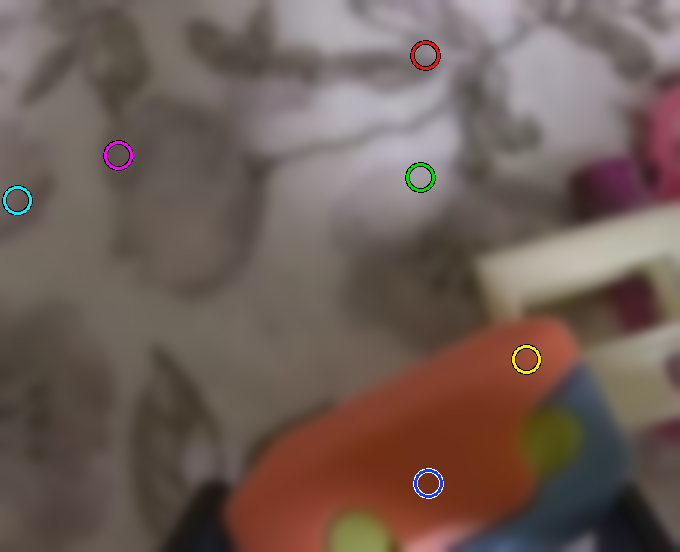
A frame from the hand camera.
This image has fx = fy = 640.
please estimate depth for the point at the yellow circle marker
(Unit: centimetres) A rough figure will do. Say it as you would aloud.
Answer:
Ten centimetres.
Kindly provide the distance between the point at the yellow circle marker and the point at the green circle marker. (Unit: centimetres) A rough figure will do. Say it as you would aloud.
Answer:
Eight centimetres.
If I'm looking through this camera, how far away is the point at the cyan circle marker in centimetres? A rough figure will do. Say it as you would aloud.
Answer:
Seventeen centimetres.
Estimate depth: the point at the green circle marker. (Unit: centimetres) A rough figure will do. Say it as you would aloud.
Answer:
Seventeen centimetres.
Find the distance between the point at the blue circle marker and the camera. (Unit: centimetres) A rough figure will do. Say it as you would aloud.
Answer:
Ten centimetres.
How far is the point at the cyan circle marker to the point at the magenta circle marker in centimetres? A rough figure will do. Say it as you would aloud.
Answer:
Three centimetres.
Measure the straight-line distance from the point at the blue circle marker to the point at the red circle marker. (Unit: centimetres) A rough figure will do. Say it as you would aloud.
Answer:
Fourteen centimetres.
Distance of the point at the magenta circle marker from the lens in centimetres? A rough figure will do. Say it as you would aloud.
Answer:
Eighteen centimetres.
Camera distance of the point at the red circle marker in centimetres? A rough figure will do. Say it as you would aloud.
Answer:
Nineteen centimetres.
